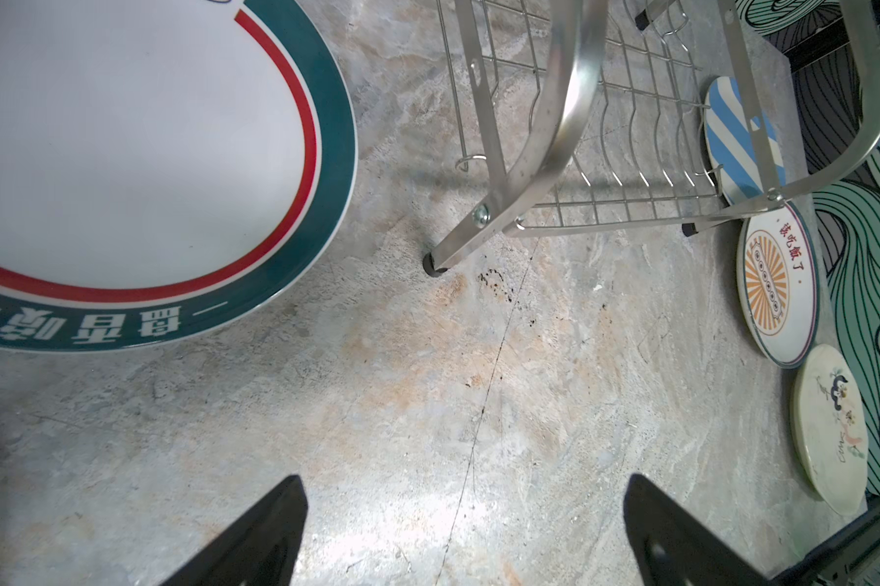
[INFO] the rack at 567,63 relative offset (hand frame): Right 30 mm / up 102 mm / forward 50 mm.
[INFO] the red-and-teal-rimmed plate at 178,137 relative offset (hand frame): Left 139 mm / up 82 mm / forward 119 mm.
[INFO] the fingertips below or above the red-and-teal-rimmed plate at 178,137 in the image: Below.
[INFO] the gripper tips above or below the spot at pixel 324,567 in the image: Above.
